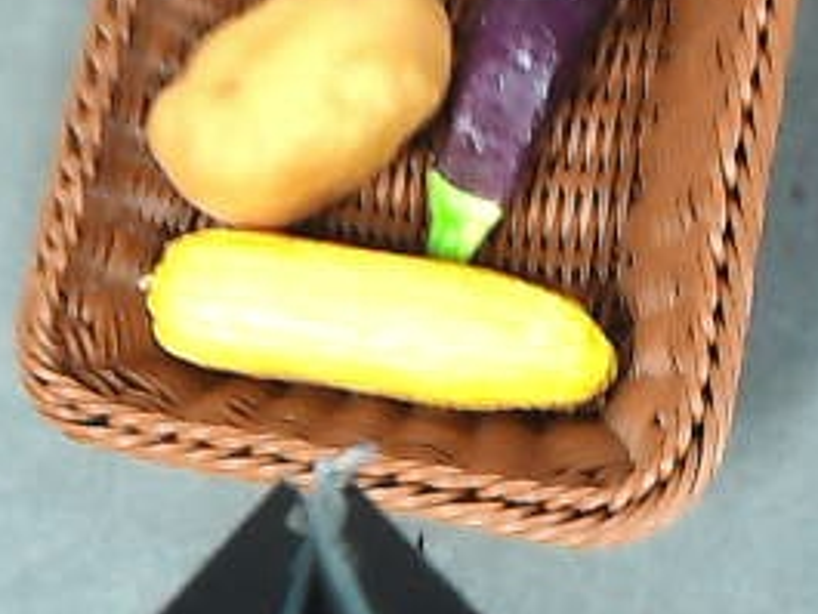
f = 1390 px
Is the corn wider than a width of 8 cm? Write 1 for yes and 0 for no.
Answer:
0
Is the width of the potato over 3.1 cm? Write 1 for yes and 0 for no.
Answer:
1
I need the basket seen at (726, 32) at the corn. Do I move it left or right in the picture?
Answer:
left
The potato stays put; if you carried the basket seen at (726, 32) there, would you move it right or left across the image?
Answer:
left
